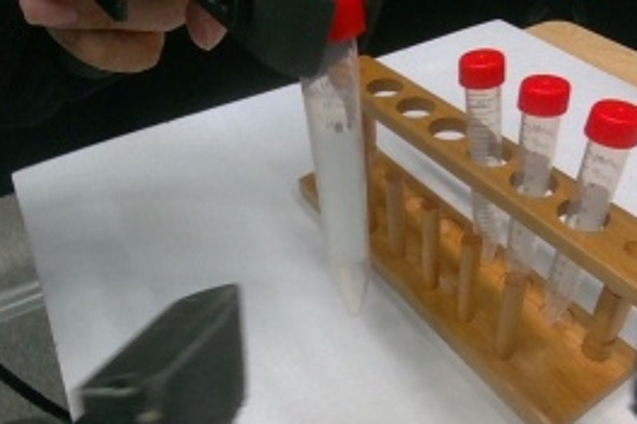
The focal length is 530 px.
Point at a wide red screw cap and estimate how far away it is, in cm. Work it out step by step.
Position in the image: (544, 102)
Opposite edges: (519, 96), (568, 96)
Span in pixels = 568 - 519 = 49 px
Physical span ≈ 1.9 cm
Depth = focal length × physical span / span in pixels = 530 × 1.9 / 49 = 20.6 cm
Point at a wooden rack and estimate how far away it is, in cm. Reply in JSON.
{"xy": [553, 367], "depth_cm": 26.0}
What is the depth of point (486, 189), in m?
0.249
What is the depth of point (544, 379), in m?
0.256
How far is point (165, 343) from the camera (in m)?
0.072
